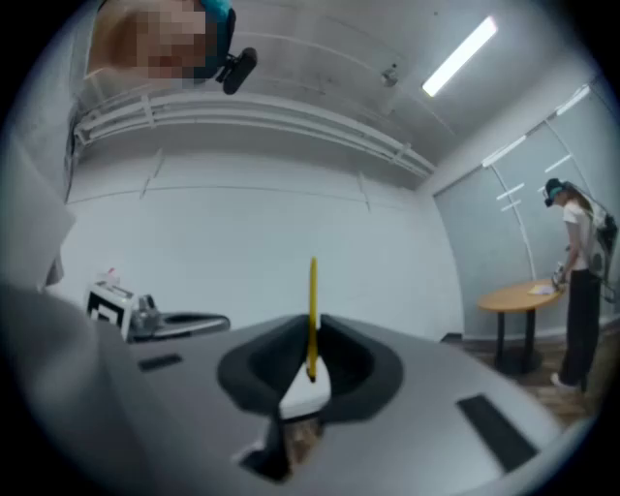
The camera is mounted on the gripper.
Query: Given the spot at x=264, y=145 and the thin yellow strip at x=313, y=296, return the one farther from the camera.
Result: The spot at x=264, y=145.
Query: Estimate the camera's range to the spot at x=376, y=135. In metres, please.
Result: About 1.366 metres.
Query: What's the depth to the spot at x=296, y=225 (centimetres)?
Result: About 131.8 centimetres.
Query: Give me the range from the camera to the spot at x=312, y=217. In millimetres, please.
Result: About 1398 millimetres.
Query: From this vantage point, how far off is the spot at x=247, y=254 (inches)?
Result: About 43.1 inches.
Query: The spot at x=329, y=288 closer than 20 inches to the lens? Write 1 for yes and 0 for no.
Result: 0
